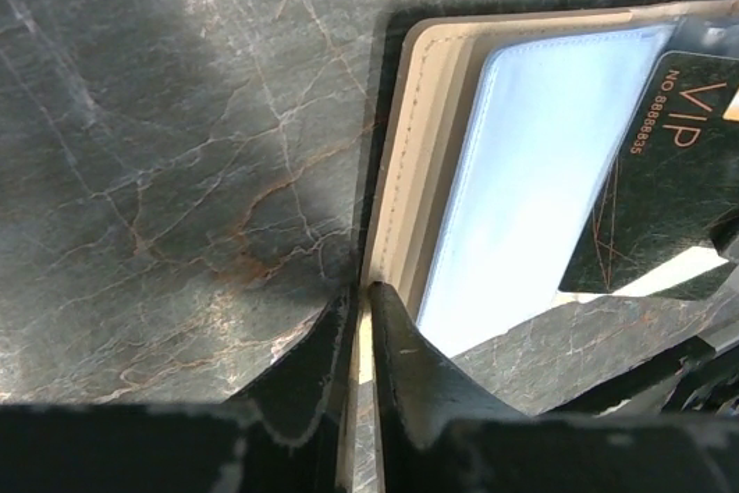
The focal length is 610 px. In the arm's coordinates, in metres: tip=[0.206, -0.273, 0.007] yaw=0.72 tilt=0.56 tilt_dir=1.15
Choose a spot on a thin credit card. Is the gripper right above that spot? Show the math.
Thin credit card: at (736, 127)
Going straight down, the gripper lands at: (356, 290)
Offset right in the picture ≈ 0.102 m
Offset up in the picture ≈ 0.029 m
Picture right, in the arm's axes = (cos(yaw), sin(yaw)) = (cos(0.72), sin(0.72)) = (0.752, 0.659)
Picture up, in the arm's axes = (-sin(yaw), cos(yaw)) = (-0.659, 0.752)
Move = offset right · picture right + offset up · picture up = 0.102 · (0.752, 0.659) + 0.029 · (-0.659, 0.752) = (0.058, 0.089) m
Target = tip + move = (0.206, -0.273) + (0.058, 0.089) = (0.264, -0.184) m
Length of the move = √(0.058² + 0.089²) = 0.106 m
Lined up (within 0.02 m)? 0.106 ≥ 0.02, so no
